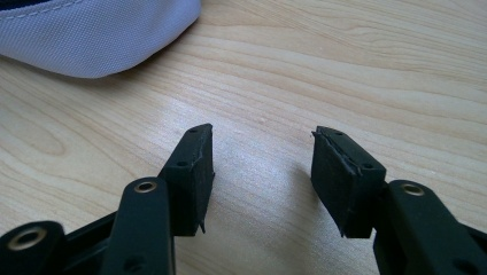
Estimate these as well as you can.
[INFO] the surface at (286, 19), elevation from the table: 0 cm
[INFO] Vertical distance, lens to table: 10 cm
